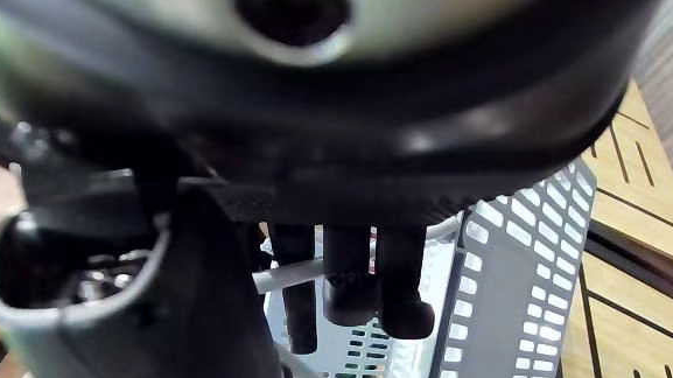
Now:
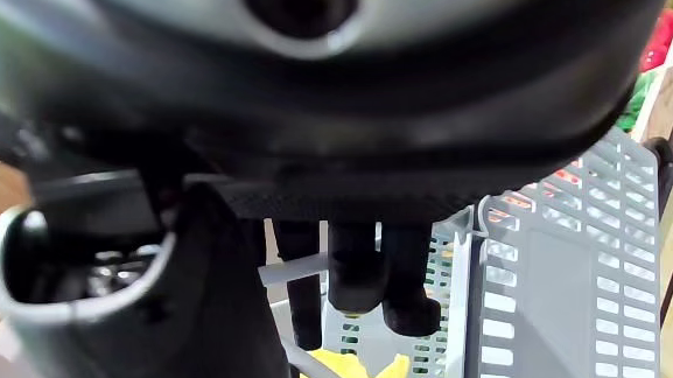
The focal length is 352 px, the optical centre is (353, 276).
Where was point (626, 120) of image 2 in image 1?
hidden
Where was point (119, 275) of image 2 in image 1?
moved
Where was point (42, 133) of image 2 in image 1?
on the gripper
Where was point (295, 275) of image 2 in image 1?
moved
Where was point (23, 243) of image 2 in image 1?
on the gripper
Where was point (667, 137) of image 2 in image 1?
hidden
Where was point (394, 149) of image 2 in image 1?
on the gripper
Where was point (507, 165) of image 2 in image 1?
on the gripper
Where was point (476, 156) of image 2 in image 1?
on the gripper
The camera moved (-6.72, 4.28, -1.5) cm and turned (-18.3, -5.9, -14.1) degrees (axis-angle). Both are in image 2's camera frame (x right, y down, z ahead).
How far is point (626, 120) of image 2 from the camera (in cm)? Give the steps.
Match in image 1: hidden, so can't triangulate
Estimated depth ~ 52.4 cm
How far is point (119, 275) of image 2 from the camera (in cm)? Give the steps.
Match in image 1: it moved, so can't triangulate
Estimated depth ~ 5.5 cm
